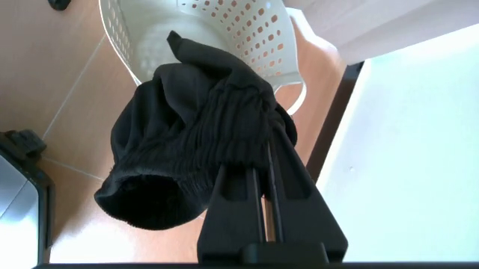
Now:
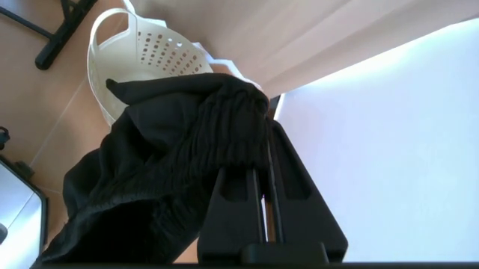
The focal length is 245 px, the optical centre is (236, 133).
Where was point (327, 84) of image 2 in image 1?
[455, 45]
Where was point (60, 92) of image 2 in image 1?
[80, 41]
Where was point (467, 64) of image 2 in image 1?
out of view
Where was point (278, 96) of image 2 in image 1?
[360, 62]
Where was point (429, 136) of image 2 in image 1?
out of view
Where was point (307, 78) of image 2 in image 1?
[416, 37]
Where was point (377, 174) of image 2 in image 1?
out of view
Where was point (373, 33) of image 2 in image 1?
out of view
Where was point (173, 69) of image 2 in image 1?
[225, 16]
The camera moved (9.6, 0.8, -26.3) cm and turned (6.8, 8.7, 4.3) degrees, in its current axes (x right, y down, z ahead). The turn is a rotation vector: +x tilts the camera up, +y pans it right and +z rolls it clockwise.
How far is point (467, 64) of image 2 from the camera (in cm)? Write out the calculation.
In image 1: out of view, so can't triangulate
Depth ≈ 61.9 cm
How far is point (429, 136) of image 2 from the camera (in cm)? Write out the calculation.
In image 1: out of view, so can't triangulate
Depth ≈ 62.3 cm
